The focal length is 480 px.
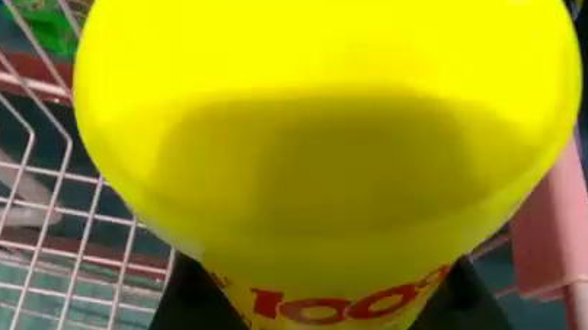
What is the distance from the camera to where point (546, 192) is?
6.77 inches

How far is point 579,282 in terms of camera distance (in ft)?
0.511

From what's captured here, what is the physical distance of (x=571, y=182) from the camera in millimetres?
169

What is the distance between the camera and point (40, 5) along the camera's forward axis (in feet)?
1.339
